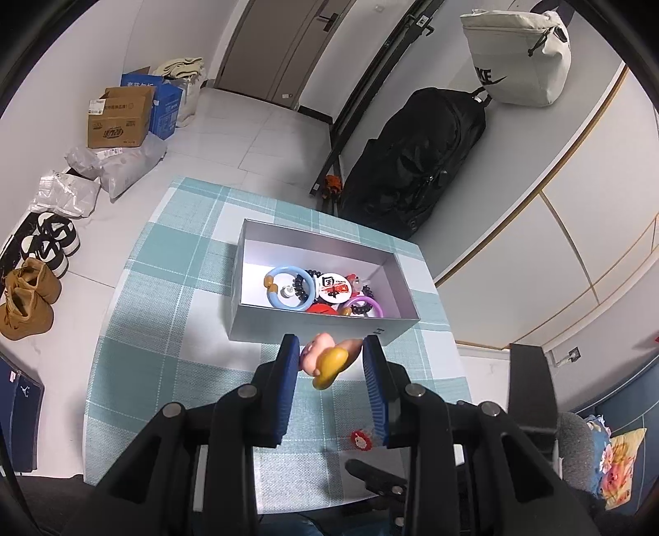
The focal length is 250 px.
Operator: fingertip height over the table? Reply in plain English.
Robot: The drop is 10.7 centimetres.
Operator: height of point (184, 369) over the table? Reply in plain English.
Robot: It's 0.0 centimetres up.
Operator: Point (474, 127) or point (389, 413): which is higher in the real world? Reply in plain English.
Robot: Point (474, 127) is higher.
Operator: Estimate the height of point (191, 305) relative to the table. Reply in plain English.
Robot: It's 0.0 centimetres up.
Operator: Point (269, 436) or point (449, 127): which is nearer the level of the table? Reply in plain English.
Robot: Point (269, 436) is lower.
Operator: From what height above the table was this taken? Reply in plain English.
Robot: The camera is at 21.7 centimetres.
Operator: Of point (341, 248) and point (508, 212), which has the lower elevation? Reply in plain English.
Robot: Point (341, 248) is lower.
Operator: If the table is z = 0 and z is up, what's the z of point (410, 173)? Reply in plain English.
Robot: Its height is 8.5 centimetres.
